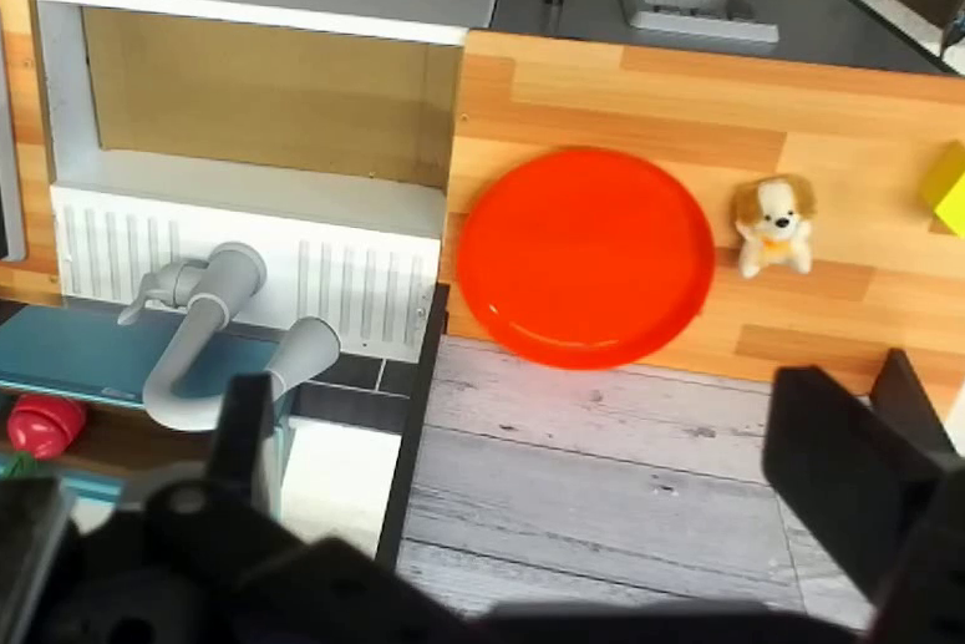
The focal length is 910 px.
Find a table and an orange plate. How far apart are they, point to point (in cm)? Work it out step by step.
Table: at (631, 96), depth ≈ 62.8 cm
Orange plate: at (585, 258), depth ≈ 69.0 cm
Gap in the image plane ≈ 11.0 cm
Depth gap = 69.0 - 62.8 = 6.2 cm
Distance = √(gap in the image plane² + depth gap²) = √(11.0² + 6.2²) = 12.6 cm
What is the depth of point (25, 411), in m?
0.728
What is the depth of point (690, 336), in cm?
70.8
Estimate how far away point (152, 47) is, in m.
0.803
